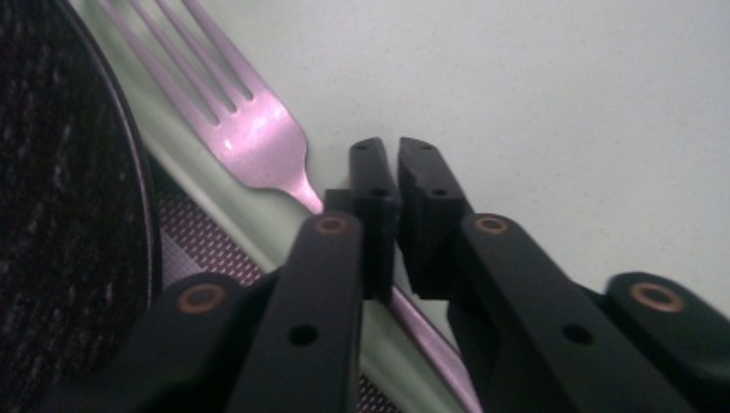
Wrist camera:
**Compared with the surface at <310, 117>, is the surface at <686, 119> closer to the camera?**
nope

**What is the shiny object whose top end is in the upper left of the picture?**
It is a metal fork.

**In this photo, does the fork at pixel <248, 121> lie less than 20 centimeters from the point the shot was taken from?**
yep

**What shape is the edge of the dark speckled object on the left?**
Its edge is a smooth, rounded curve.

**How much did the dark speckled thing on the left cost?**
Can't tell from the photo.

